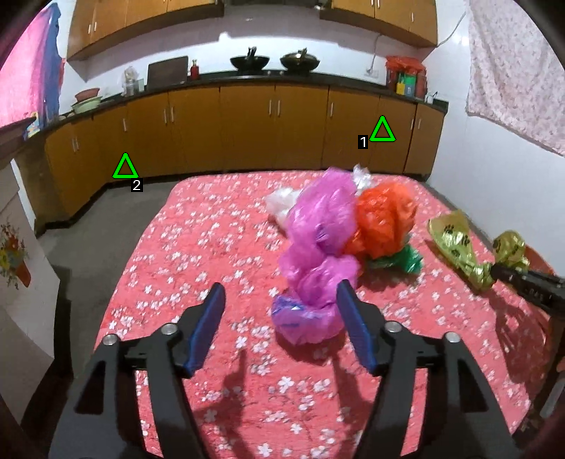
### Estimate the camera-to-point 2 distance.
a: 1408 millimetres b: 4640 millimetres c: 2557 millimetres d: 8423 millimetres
a

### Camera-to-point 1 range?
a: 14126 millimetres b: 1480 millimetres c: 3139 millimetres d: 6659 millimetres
b

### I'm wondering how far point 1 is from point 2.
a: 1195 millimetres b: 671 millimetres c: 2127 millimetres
c

